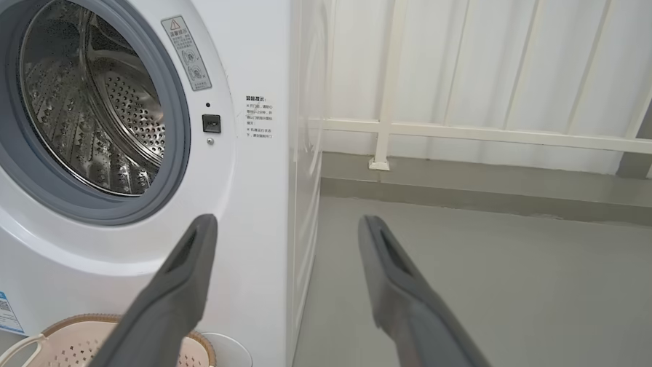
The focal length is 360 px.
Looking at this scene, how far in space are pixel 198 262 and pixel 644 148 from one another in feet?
5.33

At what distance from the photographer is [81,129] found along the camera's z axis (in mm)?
750

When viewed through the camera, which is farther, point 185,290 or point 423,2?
point 423,2

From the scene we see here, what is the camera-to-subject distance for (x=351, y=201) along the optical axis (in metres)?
1.35

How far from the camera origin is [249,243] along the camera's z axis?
0.47m

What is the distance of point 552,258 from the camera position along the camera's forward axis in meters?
1.09

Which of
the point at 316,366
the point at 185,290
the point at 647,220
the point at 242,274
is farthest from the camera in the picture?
the point at 647,220

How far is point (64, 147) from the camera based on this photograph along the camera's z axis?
0.69 m

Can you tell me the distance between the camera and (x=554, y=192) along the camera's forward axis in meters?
1.33

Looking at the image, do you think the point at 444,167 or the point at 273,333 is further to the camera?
the point at 444,167

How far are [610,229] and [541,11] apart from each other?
73.6 cm

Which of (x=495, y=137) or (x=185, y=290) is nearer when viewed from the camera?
(x=185, y=290)

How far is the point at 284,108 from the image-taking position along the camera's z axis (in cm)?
39.8

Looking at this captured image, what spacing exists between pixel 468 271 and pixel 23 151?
1048 millimetres

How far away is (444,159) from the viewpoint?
155.2cm

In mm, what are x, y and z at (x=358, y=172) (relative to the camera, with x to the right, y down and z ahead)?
(118, -38, 1399)

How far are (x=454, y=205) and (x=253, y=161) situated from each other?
3.519 feet

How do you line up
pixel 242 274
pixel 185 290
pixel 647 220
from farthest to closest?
pixel 647 220
pixel 242 274
pixel 185 290

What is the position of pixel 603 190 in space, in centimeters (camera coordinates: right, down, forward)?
(96.5, 2.6, 135.5)

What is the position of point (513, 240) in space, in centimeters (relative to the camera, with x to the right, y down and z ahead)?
(57.2, 17.9, 116.9)

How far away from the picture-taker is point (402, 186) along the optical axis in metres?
1.34

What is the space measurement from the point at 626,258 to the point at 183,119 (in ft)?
4.21

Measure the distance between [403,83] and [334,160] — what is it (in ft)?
1.28
